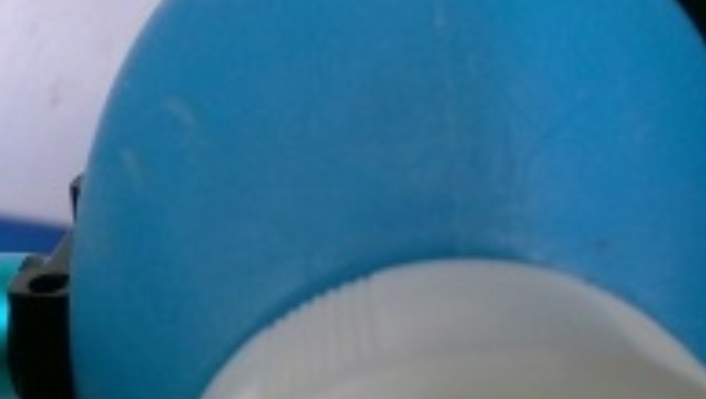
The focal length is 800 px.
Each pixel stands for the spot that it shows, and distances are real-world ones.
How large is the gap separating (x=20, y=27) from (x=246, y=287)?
287mm

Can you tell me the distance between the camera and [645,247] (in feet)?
0.283

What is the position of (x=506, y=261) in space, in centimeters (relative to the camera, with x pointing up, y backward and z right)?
(-0.6, -8.1, 1.5)

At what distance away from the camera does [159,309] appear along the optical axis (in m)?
0.085

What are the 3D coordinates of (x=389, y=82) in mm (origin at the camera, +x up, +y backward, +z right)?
(12, -85, 4)

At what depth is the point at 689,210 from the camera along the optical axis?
0.090 m

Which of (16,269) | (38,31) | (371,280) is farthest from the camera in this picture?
(38,31)

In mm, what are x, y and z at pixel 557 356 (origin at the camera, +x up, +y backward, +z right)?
(-12, -63, 16)

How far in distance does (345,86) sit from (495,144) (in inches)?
0.67

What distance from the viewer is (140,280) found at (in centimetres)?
8.7

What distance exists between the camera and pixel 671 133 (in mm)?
92

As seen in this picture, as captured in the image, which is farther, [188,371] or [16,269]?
[16,269]

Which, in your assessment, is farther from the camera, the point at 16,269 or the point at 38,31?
the point at 38,31

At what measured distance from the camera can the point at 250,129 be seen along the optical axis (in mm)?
86

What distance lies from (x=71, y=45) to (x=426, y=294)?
0.296m

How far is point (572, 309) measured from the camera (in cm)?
7.1

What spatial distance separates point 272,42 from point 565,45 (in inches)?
1.28

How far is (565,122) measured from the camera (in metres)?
0.086

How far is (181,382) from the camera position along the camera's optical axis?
8.3 centimetres

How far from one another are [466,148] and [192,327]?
3.4cm

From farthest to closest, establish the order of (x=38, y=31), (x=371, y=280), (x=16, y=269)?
(x=38, y=31), (x=16, y=269), (x=371, y=280)
